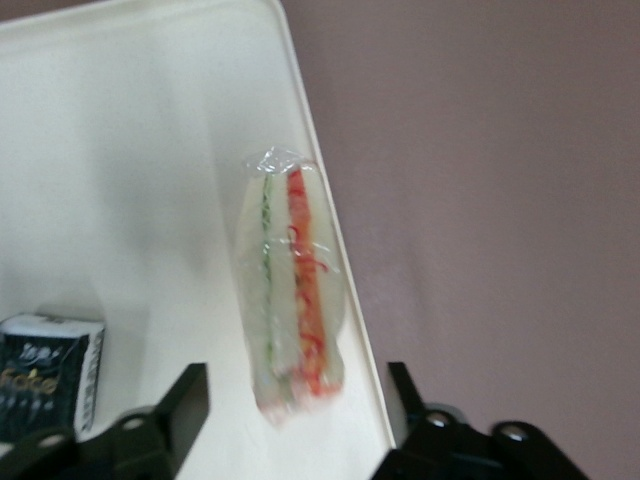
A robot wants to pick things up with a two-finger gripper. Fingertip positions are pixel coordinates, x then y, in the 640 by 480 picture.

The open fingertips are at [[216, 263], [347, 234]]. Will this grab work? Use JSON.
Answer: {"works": true}

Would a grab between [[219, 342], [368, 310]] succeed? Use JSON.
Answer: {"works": true}

